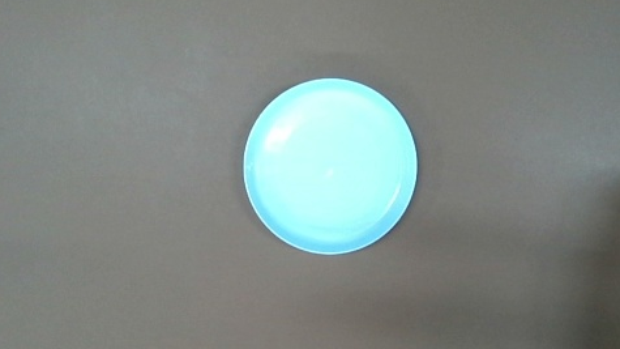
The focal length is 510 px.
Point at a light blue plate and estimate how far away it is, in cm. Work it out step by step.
Location: (330, 152)
Edge pixels: (330, 79), (330, 254)
Size in the image = 254 - 79 = 175 px
Real size ≈ 18.6 cm
Distance = focal length · real size / size in the image = 510 · 18.6 / 175 = 54.2 cm
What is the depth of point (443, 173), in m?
0.560
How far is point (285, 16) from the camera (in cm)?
53.4
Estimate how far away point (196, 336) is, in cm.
59.4
